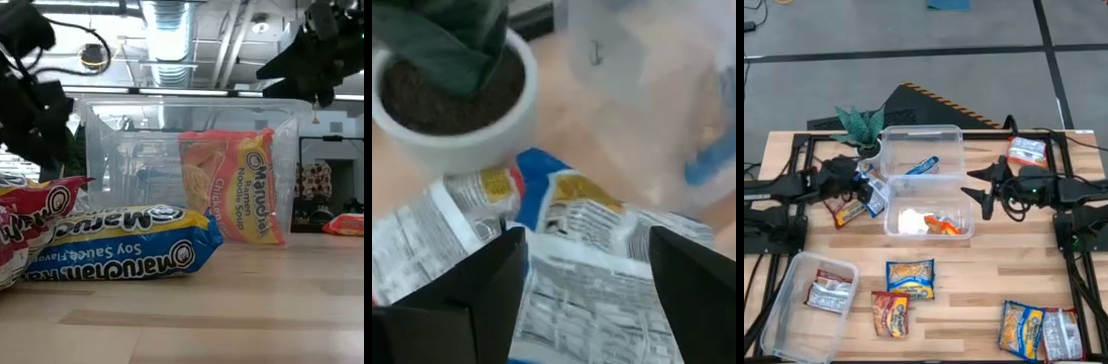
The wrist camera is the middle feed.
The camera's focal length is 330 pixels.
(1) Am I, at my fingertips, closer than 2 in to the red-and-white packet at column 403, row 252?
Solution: Nope
